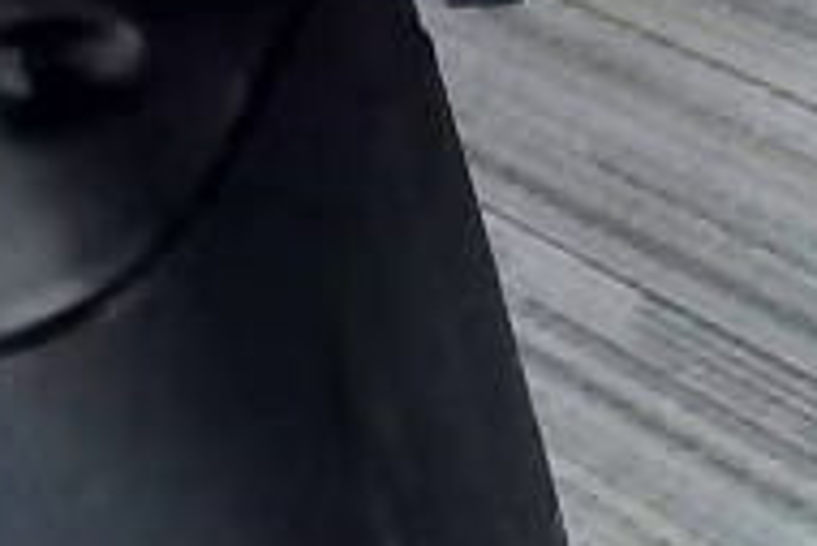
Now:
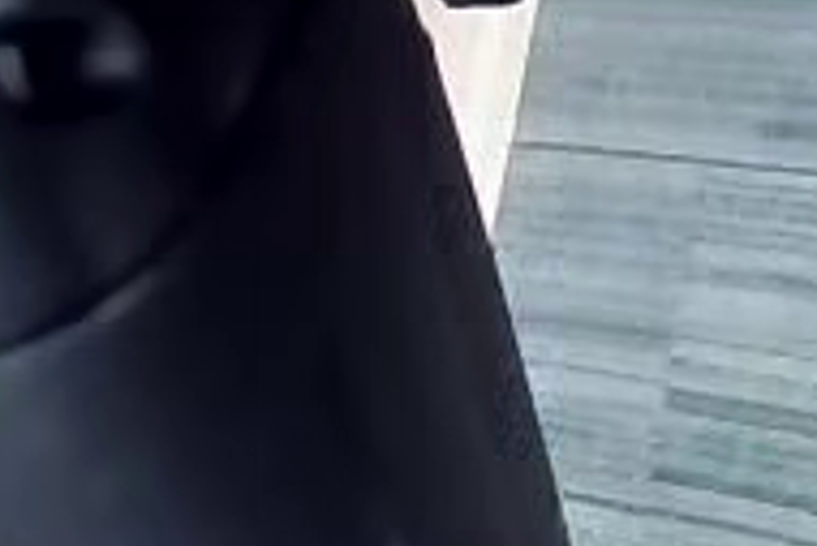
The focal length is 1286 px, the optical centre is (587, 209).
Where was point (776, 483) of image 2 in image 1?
hidden
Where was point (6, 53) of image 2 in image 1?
on the gripper
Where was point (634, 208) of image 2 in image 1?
hidden
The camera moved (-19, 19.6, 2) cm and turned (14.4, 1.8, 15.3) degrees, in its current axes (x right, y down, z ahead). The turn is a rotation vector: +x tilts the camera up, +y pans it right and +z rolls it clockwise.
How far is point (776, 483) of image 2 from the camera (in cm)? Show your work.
In image 1: hidden, so can't triangulate
Depth ≈ 63.9 cm
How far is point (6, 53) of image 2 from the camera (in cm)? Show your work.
In image 1: it moves with the camera, so can't triangulate
Depth ≈ 4.0 cm
